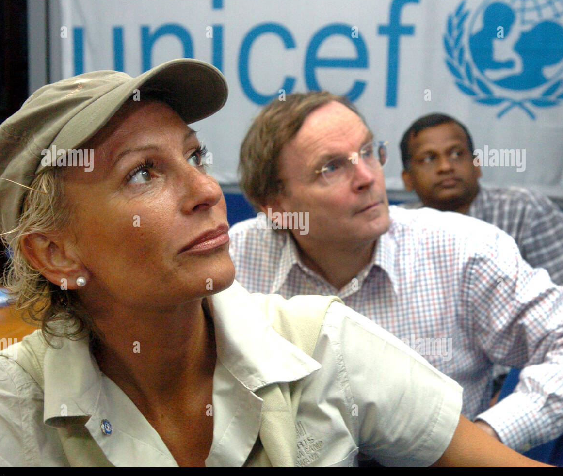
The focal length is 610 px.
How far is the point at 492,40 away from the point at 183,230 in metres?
2.53

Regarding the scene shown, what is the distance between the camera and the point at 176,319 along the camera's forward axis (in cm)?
101

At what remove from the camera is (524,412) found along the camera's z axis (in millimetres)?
1436

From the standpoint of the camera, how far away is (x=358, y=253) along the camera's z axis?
70.4 inches

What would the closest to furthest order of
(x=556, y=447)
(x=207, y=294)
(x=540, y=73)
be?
(x=207, y=294), (x=556, y=447), (x=540, y=73)

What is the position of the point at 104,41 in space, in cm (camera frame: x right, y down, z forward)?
(-95, -106, 331)

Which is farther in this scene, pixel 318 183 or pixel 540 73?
pixel 540 73

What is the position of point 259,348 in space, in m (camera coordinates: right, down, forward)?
(-0.04, 0.18, 0.98)

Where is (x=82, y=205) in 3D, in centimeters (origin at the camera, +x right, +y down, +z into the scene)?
(-30, -5, 93)

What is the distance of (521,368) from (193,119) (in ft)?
3.74

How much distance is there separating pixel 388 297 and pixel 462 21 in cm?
183

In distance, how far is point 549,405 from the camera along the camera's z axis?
1.41m

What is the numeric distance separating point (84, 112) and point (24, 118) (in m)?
0.10

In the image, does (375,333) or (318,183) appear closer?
(375,333)

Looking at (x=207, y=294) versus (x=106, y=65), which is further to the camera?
(x=106, y=65)

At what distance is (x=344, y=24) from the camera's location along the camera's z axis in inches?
120

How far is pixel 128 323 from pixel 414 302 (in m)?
0.91

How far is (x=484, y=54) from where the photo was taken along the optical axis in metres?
2.97

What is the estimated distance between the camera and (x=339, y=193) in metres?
1.80

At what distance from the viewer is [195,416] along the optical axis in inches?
40.0

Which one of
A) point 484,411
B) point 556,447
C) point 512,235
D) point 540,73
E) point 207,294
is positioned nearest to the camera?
point 207,294

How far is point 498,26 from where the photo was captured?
294 centimetres

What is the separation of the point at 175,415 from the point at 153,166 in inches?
16.3
